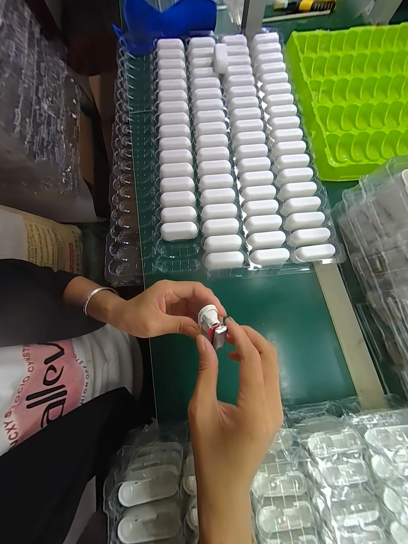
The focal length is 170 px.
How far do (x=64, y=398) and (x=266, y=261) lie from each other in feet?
1.061

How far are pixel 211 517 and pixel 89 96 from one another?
1.583 meters

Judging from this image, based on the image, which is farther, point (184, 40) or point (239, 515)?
point (184, 40)

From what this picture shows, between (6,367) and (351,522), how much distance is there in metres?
0.402

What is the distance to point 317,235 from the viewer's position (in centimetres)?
28.4

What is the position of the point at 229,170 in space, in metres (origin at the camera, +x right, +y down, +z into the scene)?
(0.048, -0.187, 0.321)

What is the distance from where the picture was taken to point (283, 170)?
1.047 feet

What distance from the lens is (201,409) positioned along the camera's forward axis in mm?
142

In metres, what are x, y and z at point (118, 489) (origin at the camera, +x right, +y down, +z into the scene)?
(-0.094, 0.241, 0.192)

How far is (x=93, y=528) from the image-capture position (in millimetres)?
654

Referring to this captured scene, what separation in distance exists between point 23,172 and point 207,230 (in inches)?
30.34

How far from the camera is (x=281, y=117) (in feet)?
1.128

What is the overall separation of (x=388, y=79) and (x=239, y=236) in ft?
1.596

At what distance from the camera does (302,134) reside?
0.335 metres

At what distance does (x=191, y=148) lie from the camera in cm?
33.3

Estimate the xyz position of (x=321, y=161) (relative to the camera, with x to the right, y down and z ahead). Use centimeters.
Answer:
(22.0, -20.7, 32.6)

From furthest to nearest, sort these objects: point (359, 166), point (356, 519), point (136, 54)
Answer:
point (136, 54) > point (359, 166) > point (356, 519)

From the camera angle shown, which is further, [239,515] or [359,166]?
[359,166]

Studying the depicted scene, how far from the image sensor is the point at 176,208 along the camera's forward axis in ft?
0.992

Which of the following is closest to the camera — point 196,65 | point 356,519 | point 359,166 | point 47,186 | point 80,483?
point 80,483

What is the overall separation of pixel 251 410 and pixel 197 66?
0.593 m

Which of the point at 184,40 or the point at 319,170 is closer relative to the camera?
the point at 319,170

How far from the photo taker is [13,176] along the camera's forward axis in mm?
612
